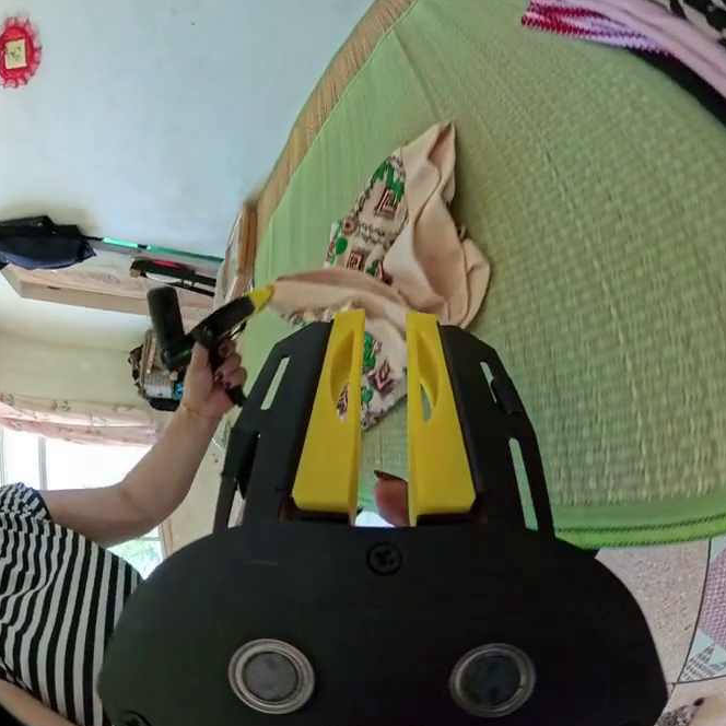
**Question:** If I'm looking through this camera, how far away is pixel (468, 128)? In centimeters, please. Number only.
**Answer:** 22.4

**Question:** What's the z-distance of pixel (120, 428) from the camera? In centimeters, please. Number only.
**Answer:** 253.3

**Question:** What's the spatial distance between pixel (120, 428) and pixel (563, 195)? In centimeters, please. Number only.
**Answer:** 358.8

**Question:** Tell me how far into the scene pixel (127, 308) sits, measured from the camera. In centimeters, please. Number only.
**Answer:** 194.3

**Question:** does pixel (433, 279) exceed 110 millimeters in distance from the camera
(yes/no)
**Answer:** yes

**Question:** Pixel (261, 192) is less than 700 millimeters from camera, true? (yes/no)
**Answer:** no

